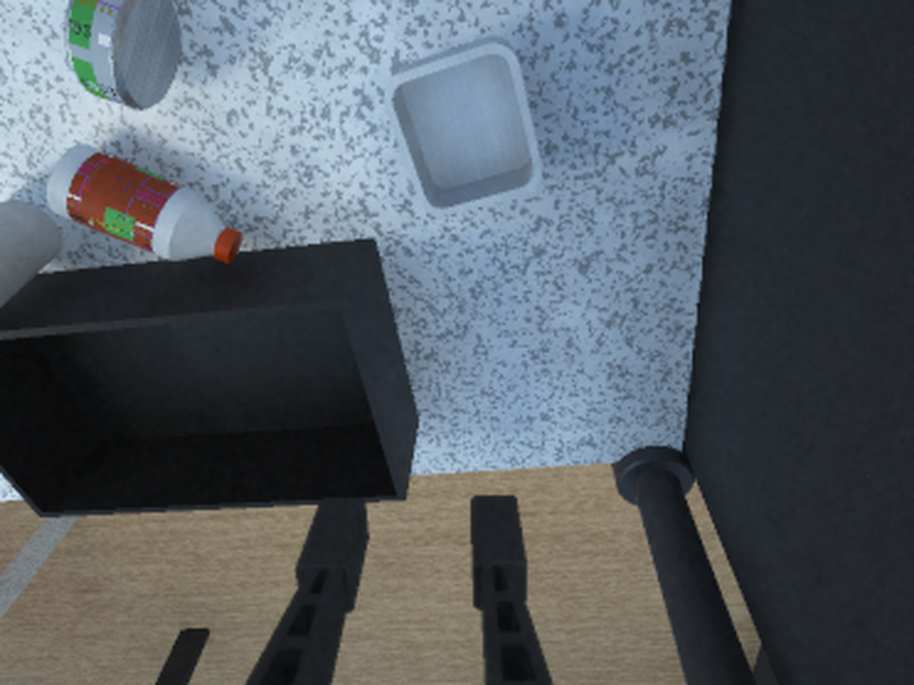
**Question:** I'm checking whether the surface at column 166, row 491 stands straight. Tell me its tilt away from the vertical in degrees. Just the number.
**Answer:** 0

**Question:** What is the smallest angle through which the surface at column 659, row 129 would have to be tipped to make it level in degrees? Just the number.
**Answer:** 0

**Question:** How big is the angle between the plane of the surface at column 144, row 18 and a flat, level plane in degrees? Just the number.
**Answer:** 90

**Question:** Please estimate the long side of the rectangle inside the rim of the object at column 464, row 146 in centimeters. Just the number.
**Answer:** 9.5

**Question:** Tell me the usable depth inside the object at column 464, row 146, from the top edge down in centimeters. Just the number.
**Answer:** 4.7

